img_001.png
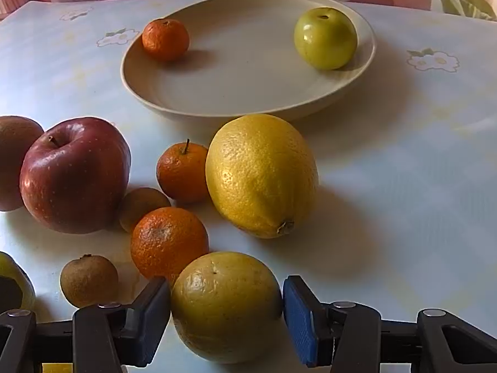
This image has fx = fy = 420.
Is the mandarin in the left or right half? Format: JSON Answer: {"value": "left"}
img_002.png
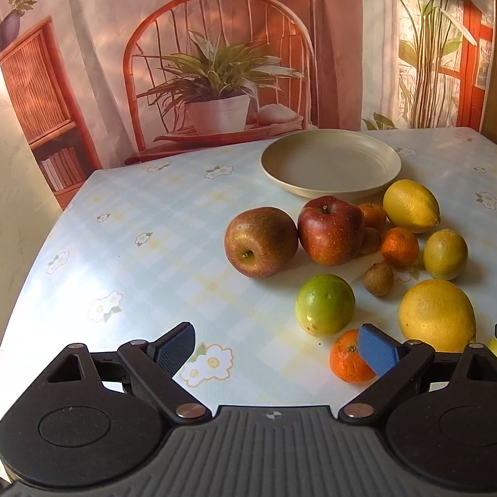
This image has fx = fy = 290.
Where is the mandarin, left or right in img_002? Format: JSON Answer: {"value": "right"}
